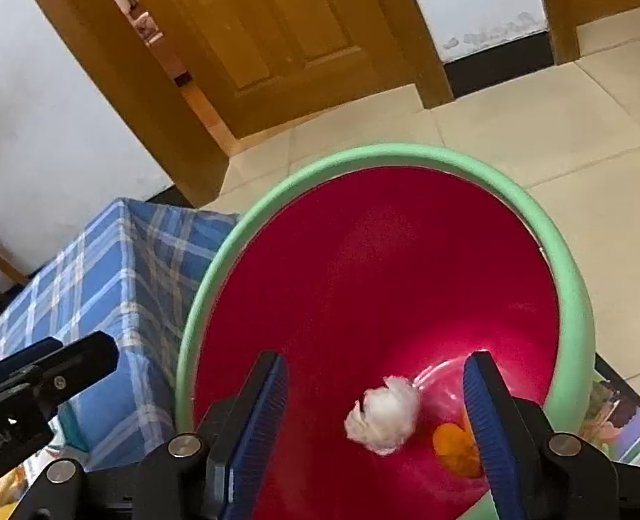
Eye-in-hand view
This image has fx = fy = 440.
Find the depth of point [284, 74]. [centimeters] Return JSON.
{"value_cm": 149.7}

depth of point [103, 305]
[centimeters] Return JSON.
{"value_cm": 31.6}

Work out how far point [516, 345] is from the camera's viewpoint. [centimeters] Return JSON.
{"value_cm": 37.1}

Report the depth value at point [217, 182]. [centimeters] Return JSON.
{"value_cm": 158.1}

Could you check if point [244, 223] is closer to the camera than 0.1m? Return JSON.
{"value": false}

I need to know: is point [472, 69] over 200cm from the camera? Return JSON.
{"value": false}

